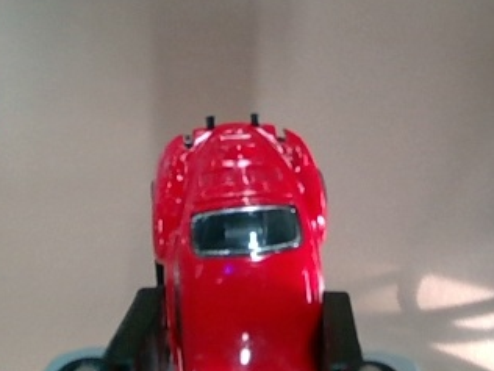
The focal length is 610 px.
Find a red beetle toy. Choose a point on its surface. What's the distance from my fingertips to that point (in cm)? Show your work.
Where the fingertips would meet: at (247, 326), depth ≈ 16.4 cm
Red beetle toy: at (239, 188), depth ≈ 15.0 cm
Ahead = object depth - fingertip depth = 15.0 - 16.4 = -1.4 cm
Right of the fingertips ≈ -0.1 cm
Down from the fingertips ≈ -3.9 cm
Straight-line distance = sqrt(ahead^2 + right^2 + down^2) = sqrt((-1.4)^2 + (-0.1)^2 + (-3.9)^2) = 4.1 cm
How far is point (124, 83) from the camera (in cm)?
31.6
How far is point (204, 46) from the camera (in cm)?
31.8
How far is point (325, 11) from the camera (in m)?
0.32
